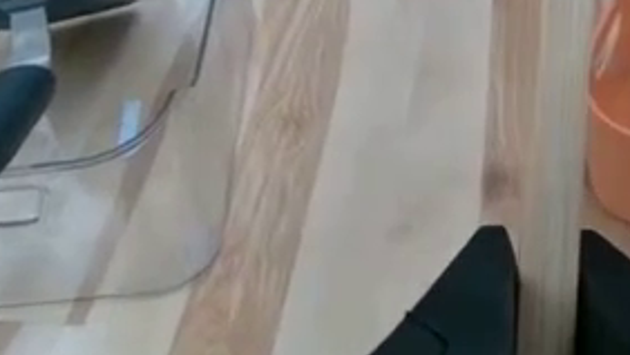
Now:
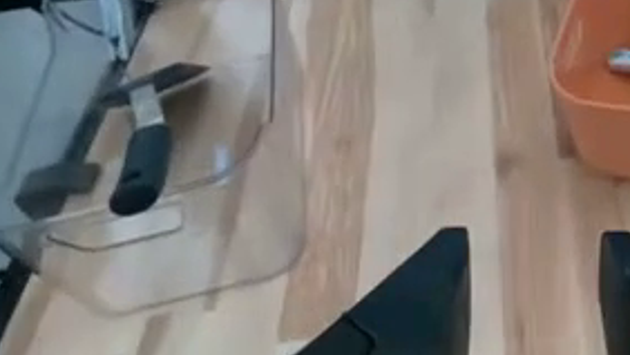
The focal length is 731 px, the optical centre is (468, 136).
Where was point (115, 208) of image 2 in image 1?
out of view
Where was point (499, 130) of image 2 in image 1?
[492, 138]
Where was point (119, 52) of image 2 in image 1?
out of view
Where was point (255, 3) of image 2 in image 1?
out of view
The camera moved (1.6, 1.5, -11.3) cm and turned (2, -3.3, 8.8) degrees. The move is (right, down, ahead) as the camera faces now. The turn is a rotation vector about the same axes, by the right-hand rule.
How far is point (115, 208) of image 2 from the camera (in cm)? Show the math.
Same point in image 1: out of view, so can't triangulate
Depth ~ 33.0 cm
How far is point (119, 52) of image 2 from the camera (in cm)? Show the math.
Same point in image 1: out of view, so can't triangulate
Depth ~ 64.5 cm
